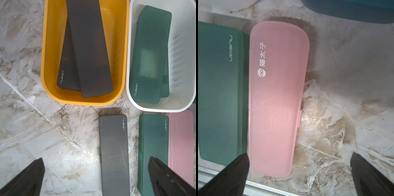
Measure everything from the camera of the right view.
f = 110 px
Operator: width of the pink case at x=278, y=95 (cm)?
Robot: 7 centimetres
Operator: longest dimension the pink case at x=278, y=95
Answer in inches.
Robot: 8 inches
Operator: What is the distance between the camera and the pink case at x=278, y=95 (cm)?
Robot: 15 centimetres
